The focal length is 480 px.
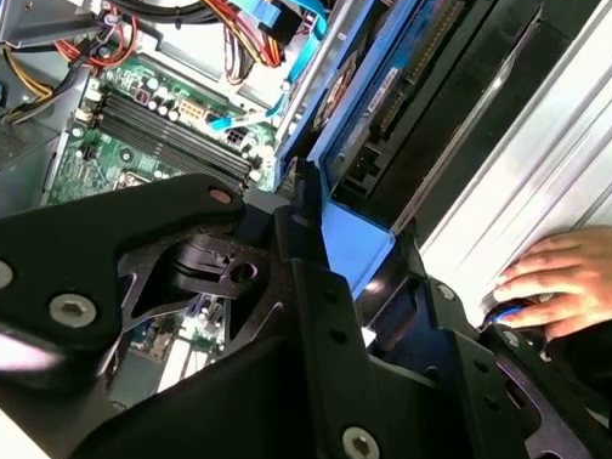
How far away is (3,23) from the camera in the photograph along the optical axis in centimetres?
24.6

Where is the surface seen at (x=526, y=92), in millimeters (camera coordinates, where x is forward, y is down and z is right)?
(246, -71, 114)

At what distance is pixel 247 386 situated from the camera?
2.96 inches

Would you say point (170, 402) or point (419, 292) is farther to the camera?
point (419, 292)

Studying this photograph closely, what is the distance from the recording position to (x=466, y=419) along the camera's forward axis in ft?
0.267

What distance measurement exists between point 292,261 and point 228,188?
2.9cm

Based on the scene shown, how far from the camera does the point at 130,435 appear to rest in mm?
60

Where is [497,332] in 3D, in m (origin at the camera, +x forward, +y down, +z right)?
(0.117, 0.025, 0.047)

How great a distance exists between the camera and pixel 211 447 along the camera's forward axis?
64 mm

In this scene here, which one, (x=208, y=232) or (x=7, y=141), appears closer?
(x=208, y=232)

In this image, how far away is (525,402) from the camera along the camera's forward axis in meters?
0.105

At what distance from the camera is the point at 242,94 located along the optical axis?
408 mm

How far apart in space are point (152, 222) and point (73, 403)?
0.036 metres

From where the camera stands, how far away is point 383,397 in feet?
0.277

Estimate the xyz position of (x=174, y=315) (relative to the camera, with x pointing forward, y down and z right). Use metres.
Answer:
(0.501, 0.089, -0.137)

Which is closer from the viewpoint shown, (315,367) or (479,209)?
(315,367)

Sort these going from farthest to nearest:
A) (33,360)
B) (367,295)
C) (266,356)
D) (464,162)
(464,162)
(367,295)
(266,356)
(33,360)

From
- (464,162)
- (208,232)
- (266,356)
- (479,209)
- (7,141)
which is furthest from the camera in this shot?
(479,209)

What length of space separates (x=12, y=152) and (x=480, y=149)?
33.6cm

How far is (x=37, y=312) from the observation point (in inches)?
2.52

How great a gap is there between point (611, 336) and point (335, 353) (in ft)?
1.880

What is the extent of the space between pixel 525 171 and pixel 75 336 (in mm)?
457

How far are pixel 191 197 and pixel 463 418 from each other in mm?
70
